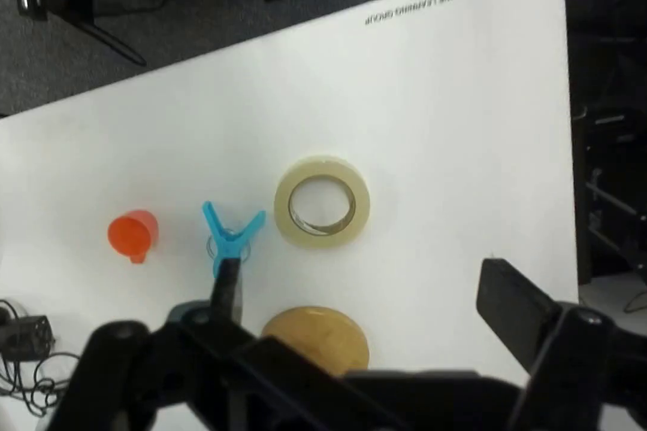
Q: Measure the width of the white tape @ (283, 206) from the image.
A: 11.7cm
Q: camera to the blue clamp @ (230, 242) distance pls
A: 56.7cm
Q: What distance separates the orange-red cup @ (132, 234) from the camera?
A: 55.5cm
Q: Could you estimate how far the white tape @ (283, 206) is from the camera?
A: 54.2cm
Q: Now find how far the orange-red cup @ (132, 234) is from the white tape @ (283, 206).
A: 19.5cm
